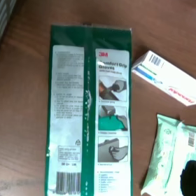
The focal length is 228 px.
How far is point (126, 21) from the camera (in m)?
0.407
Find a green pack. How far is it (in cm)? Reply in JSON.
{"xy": [90, 120], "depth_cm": 35.1}
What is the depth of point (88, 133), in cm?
34.8
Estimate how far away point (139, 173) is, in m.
0.369
